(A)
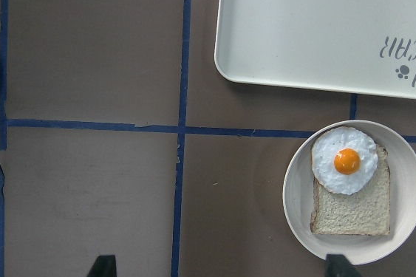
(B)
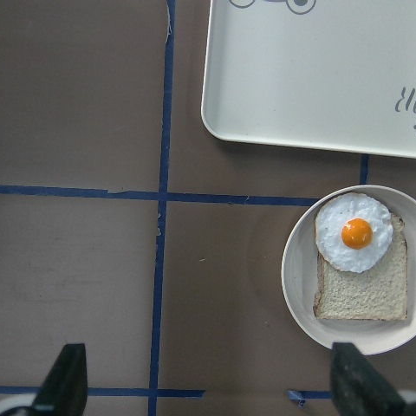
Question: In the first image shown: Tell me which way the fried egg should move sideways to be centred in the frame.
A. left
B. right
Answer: A. left

